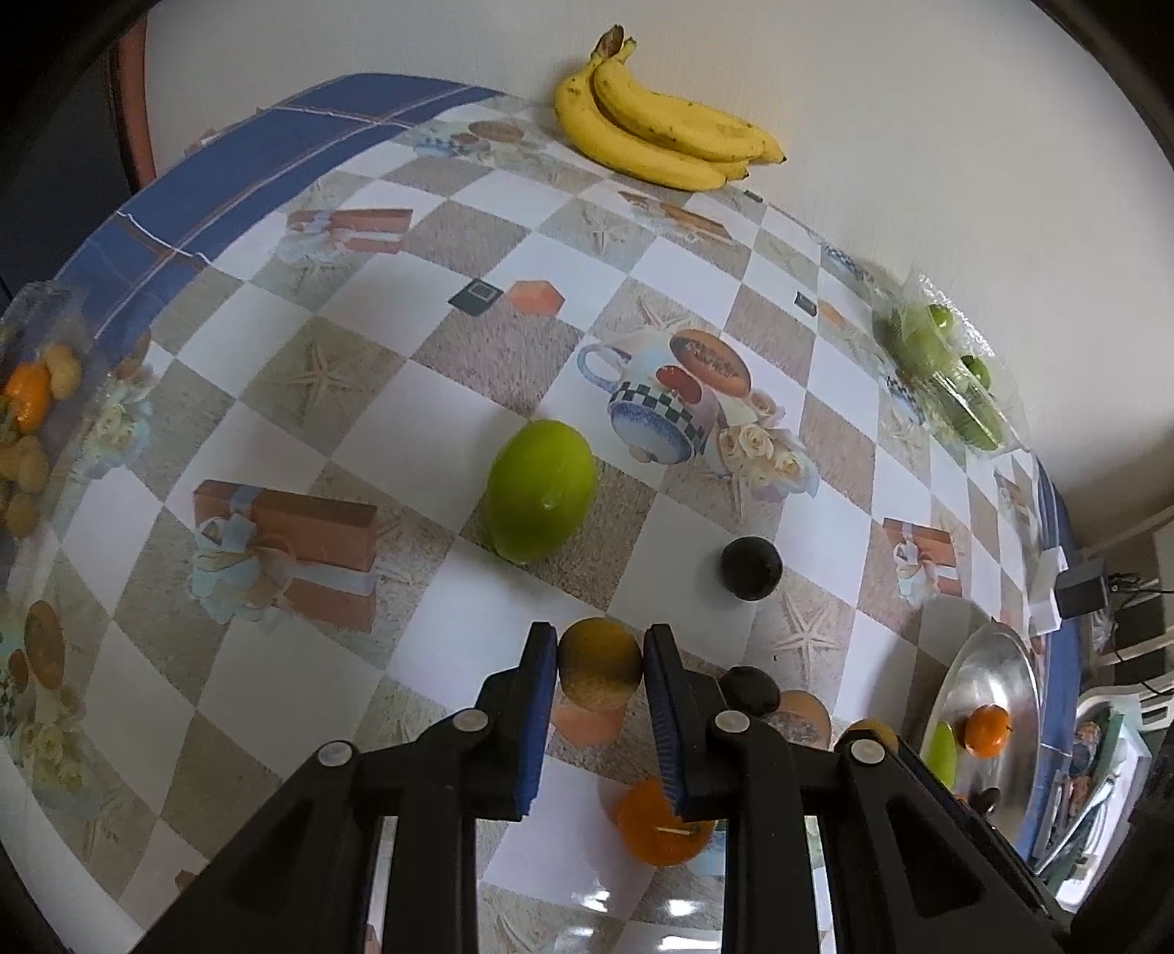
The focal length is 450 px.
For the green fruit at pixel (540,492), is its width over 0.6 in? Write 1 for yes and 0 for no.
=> 1
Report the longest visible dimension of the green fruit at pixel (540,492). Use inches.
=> It measures roughly 2.1 in.
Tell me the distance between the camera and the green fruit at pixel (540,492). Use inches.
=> Looks like 6.1 in.
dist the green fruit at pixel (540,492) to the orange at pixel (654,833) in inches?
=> 5.0 in or so.
